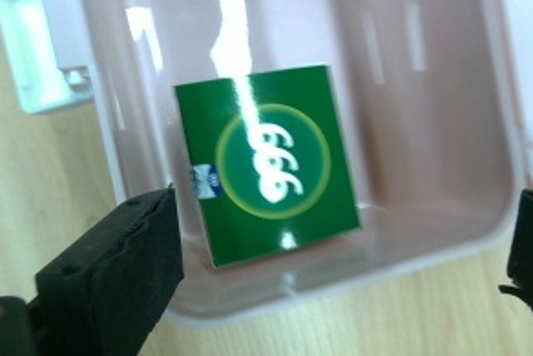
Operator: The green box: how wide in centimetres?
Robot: 7.3
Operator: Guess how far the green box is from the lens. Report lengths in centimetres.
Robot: 18.6
